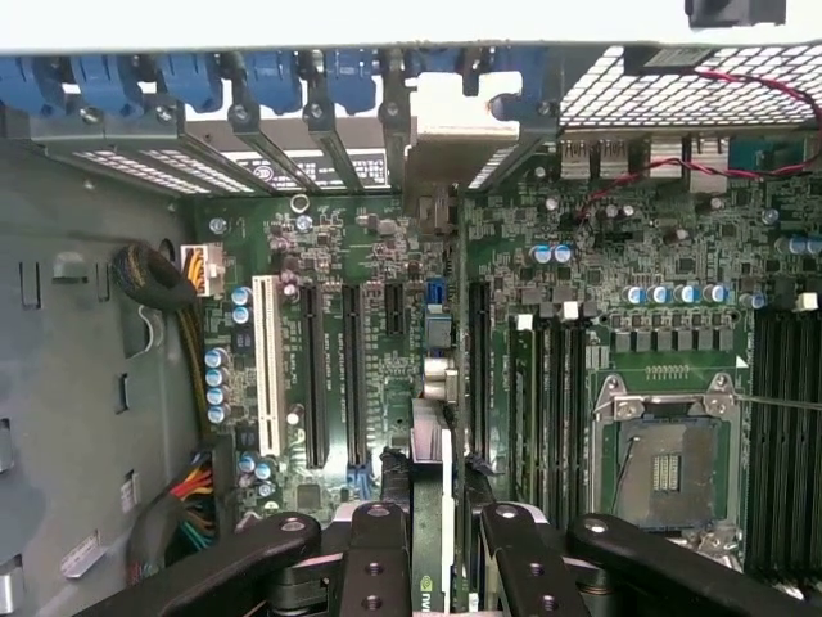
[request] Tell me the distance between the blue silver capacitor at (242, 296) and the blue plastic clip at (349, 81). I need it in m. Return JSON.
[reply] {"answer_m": 0.142}
